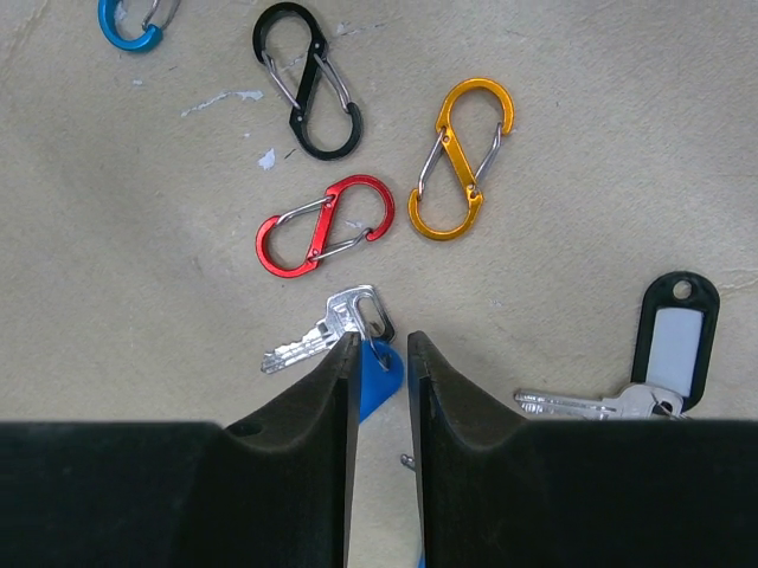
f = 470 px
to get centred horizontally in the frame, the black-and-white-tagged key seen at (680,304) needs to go left.
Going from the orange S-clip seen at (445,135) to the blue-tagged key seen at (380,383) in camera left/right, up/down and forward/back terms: 2.1 centimetres to the left, 8.2 centimetres down and 1.9 centimetres forward.
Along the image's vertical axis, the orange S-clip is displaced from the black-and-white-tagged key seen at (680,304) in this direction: up.
